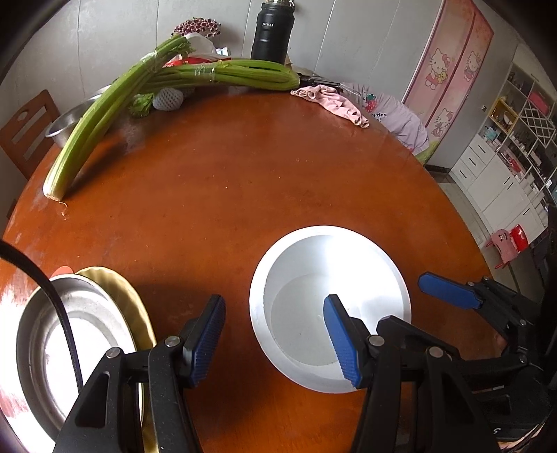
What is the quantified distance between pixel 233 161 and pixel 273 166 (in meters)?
0.052

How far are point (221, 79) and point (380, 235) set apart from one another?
414 mm

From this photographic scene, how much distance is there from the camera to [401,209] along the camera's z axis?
10.27 inches

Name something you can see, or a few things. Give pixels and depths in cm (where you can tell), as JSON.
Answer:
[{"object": "black flask", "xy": [271, 31]}, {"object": "wooden chair", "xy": [24, 132]}, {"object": "white bowl", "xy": [330, 278], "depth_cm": 17.2}, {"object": "pink cloth", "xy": [334, 102], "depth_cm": 39.8}, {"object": "steel plate", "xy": [49, 354]}, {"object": "steel bowl", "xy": [66, 122]}]

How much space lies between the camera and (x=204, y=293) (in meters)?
0.160

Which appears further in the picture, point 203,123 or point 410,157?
point 410,157

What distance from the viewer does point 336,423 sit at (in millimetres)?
117

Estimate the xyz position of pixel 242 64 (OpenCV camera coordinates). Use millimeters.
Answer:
(-74, -398, 347)

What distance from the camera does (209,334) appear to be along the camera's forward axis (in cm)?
8.8

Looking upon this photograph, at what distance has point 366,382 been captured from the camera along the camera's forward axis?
6.1cm

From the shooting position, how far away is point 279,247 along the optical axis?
0.132m

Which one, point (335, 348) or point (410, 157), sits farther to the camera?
point (410, 157)

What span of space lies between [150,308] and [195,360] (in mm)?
103

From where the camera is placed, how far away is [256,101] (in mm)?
374

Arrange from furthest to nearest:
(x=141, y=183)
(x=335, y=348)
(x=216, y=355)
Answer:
(x=141, y=183), (x=216, y=355), (x=335, y=348)

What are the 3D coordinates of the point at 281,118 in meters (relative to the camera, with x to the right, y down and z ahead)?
(0.009, -0.228, 0.342)

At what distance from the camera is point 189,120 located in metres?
0.302

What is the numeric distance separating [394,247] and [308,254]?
13.1 centimetres
